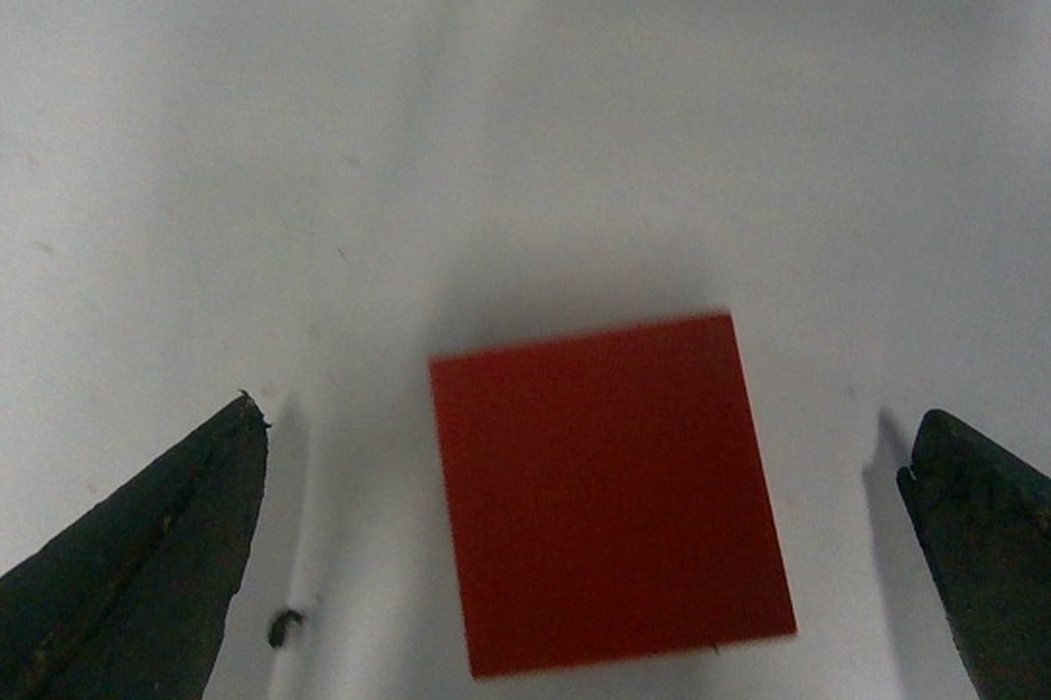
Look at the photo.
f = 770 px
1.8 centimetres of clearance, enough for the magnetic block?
no
